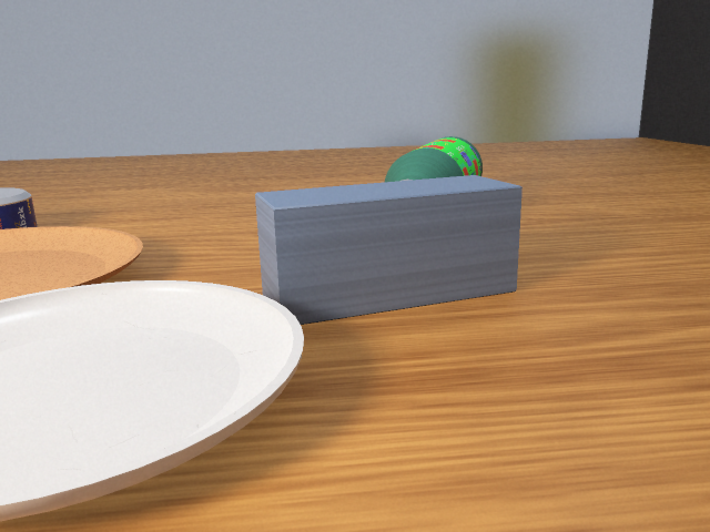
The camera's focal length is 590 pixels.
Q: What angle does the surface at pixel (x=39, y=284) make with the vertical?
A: About 90°
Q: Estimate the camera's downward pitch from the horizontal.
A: About 17°
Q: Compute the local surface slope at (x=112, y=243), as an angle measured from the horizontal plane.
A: About 29°
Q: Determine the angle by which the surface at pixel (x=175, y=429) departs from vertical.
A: About 90°
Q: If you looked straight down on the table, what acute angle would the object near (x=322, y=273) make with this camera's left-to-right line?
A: About 19°
